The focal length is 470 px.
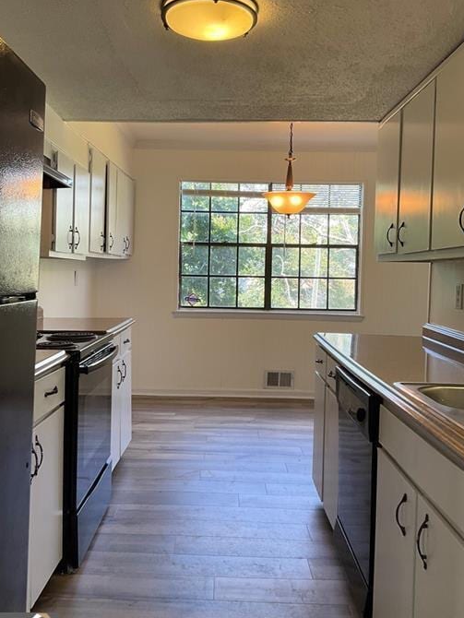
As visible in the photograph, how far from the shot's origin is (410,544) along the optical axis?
4.53 ft

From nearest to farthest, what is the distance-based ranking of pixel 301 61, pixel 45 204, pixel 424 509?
pixel 424 509
pixel 301 61
pixel 45 204

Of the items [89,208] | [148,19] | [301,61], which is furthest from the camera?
[89,208]

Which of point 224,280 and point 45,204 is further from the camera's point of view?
point 224,280

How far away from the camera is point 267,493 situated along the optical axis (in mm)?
2954

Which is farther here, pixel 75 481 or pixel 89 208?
pixel 89 208

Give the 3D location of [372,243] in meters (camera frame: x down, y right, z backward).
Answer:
(-0.71, 1.53, -5.16)

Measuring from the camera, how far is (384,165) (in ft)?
9.44

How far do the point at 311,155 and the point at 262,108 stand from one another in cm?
249

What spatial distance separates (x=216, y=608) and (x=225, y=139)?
4285 millimetres

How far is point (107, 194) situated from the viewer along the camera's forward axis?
158 inches

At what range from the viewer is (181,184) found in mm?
5174

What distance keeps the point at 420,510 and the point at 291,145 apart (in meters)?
4.25

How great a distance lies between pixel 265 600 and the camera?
6.50ft

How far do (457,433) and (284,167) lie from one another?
4.34 m

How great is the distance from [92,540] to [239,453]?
1.44 m

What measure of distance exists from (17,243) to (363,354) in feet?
5.56

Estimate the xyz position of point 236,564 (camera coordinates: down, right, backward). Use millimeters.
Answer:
(1179, 20, -2224)

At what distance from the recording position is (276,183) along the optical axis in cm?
516

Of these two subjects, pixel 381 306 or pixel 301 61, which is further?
pixel 381 306

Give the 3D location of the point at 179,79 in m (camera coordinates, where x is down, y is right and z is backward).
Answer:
(-1.16, -0.27, -2.34)

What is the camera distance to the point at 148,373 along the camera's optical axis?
5.22 meters

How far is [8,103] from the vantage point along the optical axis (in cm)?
105
